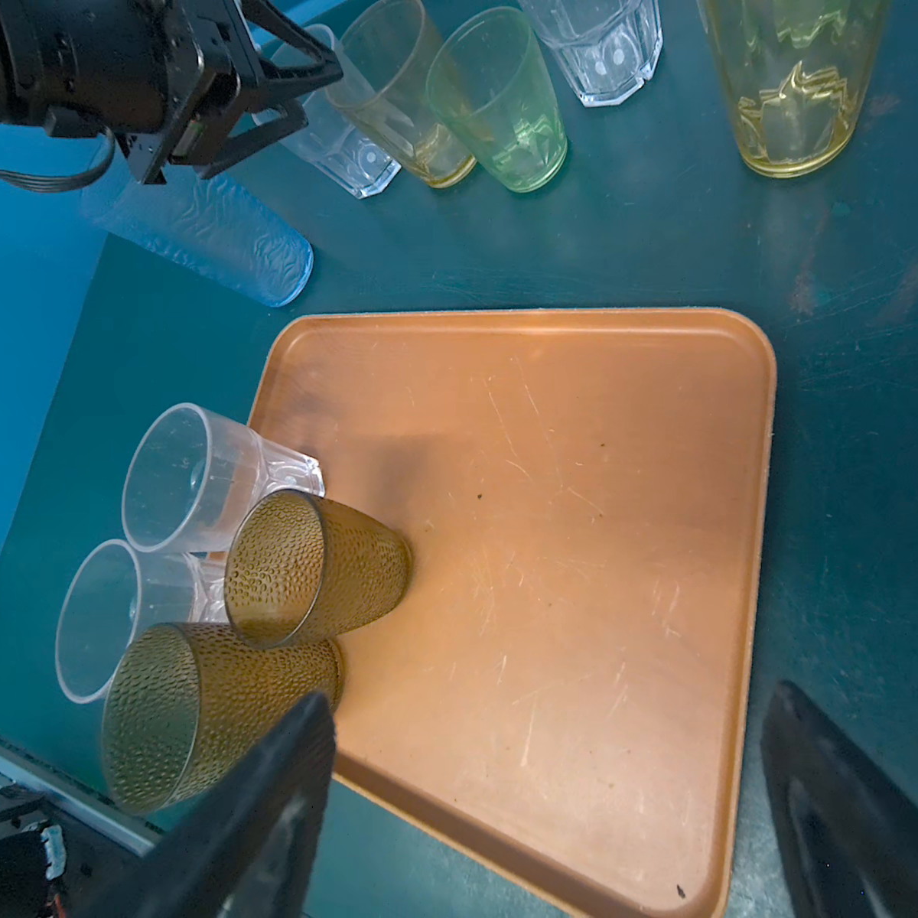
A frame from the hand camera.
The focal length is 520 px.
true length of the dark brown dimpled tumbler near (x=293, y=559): 93 mm.
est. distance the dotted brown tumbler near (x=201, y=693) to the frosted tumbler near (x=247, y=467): 122 mm.
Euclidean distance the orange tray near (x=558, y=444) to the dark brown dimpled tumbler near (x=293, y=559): 160 mm.
